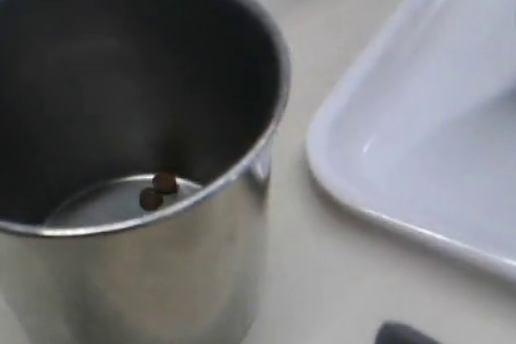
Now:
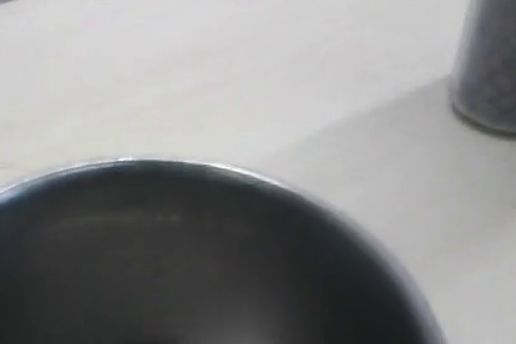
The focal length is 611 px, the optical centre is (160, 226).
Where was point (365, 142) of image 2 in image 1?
out of view
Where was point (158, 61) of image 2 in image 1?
out of view
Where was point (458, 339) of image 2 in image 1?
hidden
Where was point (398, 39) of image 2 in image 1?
out of view
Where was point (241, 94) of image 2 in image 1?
out of view
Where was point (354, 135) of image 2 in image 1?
out of view
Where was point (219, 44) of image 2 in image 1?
out of view
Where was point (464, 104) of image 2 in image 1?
out of view
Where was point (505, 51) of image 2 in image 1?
out of view
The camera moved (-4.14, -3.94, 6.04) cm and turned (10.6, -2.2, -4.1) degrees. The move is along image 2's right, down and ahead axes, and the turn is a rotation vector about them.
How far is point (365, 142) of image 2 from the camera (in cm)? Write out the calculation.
In image 1: out of view, so can't triangulate
Depth by eye: about 25.0 cm
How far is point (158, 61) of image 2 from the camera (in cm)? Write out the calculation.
In image 1: out of view, so can't triangulate
Depth by eye: about 31.8 cm
